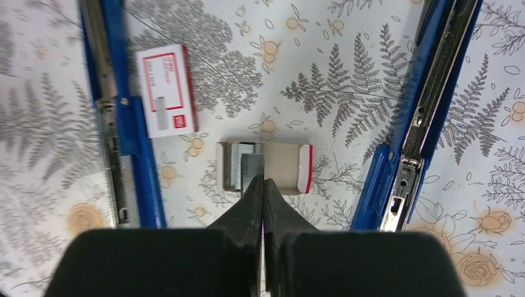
- closest to lens, the blue stapler at x=402, y=159 or the white-and-red box at x=163, y=67: The blue stapler.
- the white-and-red box at x=163, y=67 max extent: 6.8 cm.
